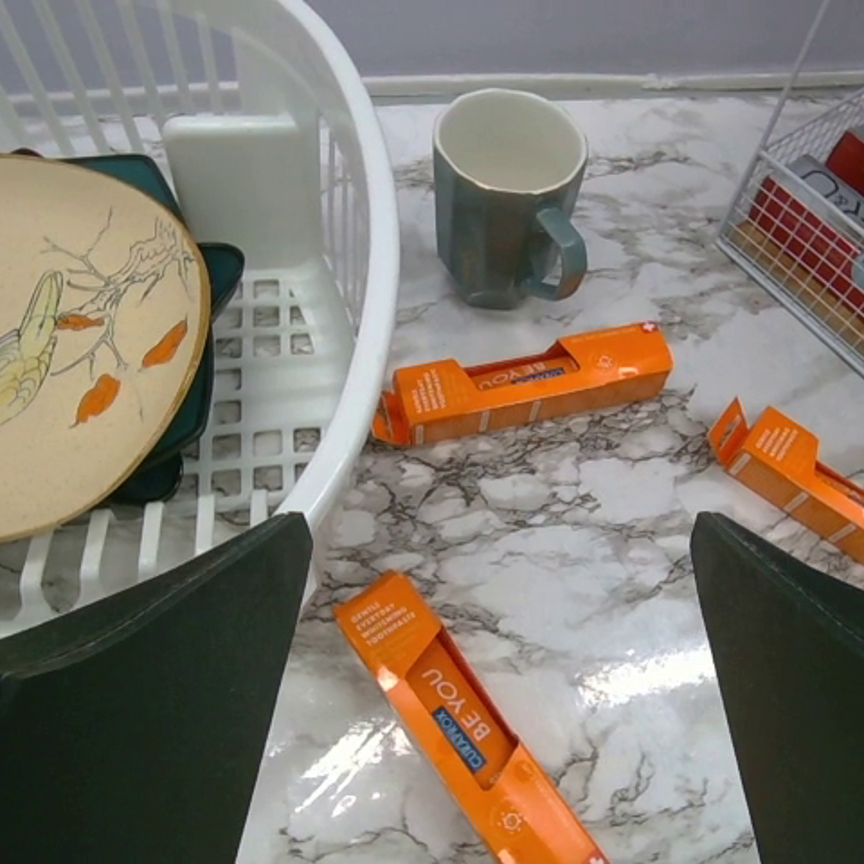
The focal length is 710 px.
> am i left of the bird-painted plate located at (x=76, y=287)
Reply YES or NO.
NO
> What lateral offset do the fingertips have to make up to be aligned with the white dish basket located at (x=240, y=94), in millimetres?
Left 150 millimetres
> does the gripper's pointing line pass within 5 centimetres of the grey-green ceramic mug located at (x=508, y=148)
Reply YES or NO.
NO
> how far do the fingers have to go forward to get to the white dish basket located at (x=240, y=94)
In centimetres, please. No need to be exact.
31 centimetres
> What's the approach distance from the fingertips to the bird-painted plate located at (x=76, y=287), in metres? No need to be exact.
0.20 metres
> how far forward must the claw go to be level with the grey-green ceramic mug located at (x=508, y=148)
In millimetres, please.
305 millimetres
